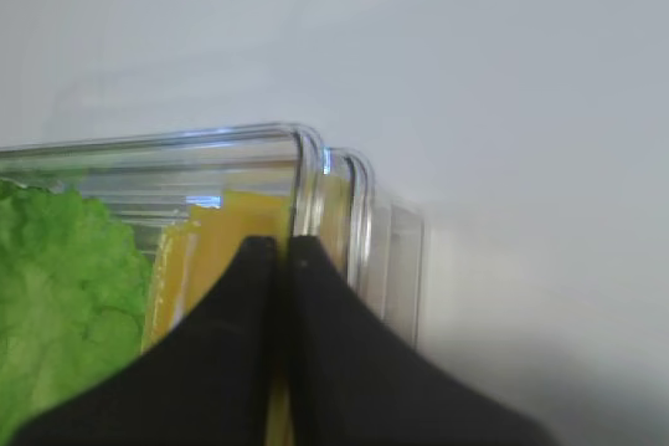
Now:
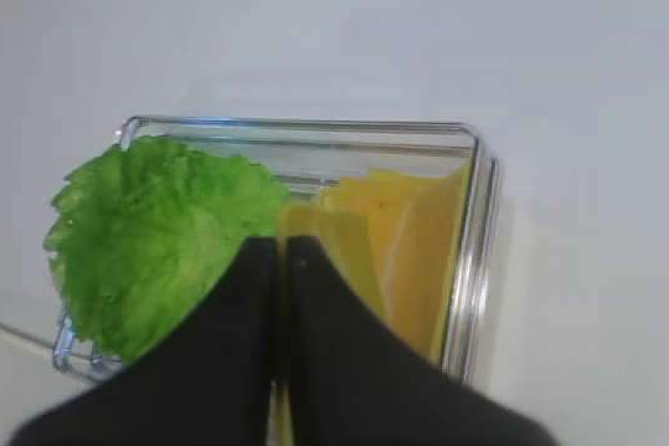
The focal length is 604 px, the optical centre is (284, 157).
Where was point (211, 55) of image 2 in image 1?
[75, 59]
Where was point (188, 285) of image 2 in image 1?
[20, 374]
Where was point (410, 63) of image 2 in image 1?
[287, 34]
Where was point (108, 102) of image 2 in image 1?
out of view
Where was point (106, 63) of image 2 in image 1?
out of view
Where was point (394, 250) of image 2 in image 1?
hidden
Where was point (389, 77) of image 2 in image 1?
[264, 56]
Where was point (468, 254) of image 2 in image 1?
hidden
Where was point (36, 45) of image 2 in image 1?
out of view
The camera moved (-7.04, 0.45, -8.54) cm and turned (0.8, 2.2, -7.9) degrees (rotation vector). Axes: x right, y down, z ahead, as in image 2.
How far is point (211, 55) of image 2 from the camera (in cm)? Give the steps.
Same point in image 1: (75, 59)
Lens distortion: small
With the camera's turn undone = (75, 59) rotated by (-0.8, -2.2, 7.9) degrees = (64, 37)
Disparity in x = 64 - 211 = -147 px
Pixels from centre = 64 - 284 = -220 px
Depth = (focal length × move right - pixels from centre × move ahead) / disparity = (604 × (-7.04) - (-220) × (-8.54)) / (-147) = (-4252.16 - 1878.8) / (-147) = -6130.96 / (-147) = 41.7 cm
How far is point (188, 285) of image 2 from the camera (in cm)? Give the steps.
Same point in image 1: (20, 374)
Lens distortion: small
With the camera's turn undone = (20, 374) rotated by (-0.8, -2.2, 7.9) degrees = (-38, 347)
Disparity in x = -38 - 188 = -226 px
Pixels from centre = -38 - 284 = -322 px
Depth = (focal length × move right - pixels from centre × move ahead) / disparity = (604 × (-7.04) - (-322) × (-8.54)) / (-226) = (-4252.16 - 2749.88) / (-226) = -7002.04 / (-226) = 31.0 cm
